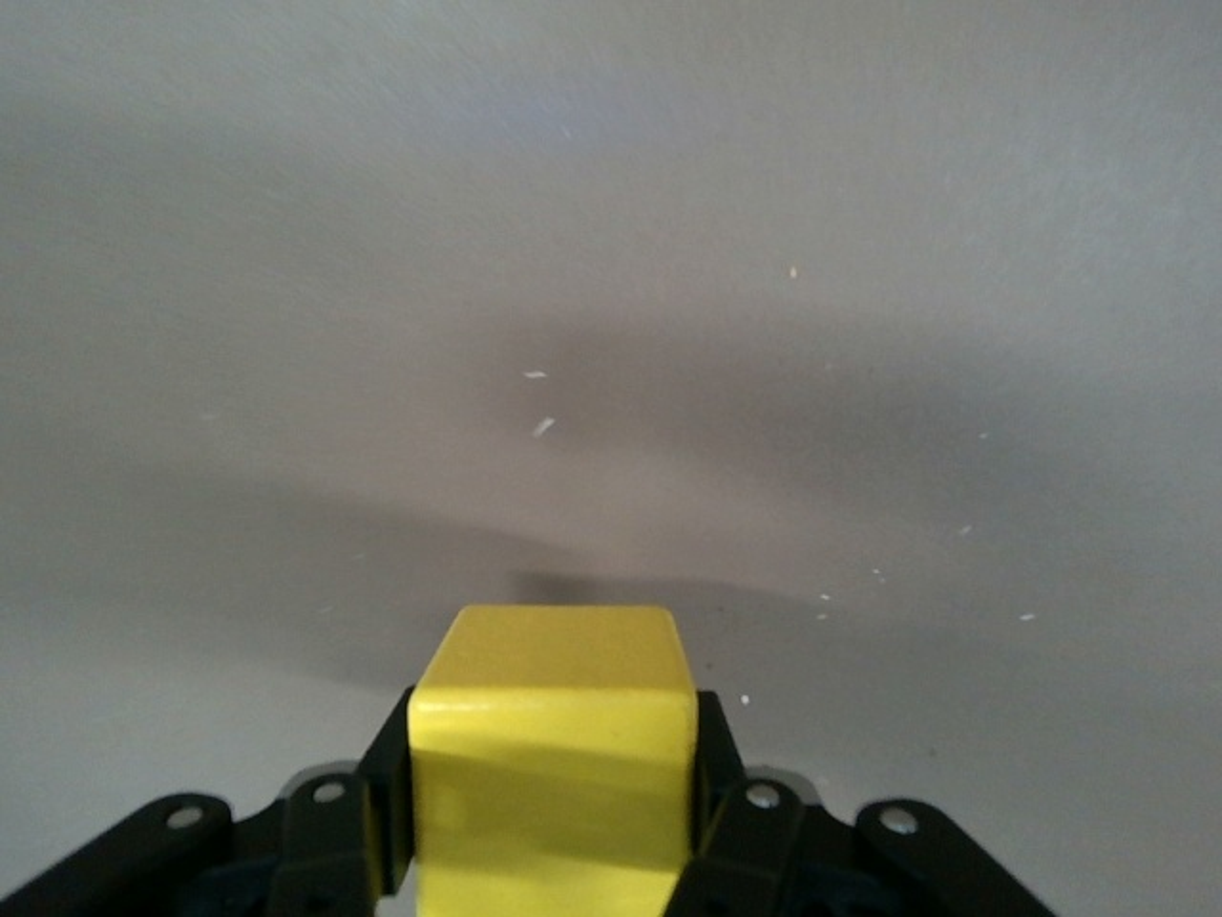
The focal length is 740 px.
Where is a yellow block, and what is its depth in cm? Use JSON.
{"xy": [548, 715], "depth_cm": 12.4}
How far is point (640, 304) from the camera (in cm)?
17.9
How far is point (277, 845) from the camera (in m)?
0.104
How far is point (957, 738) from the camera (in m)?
0.224
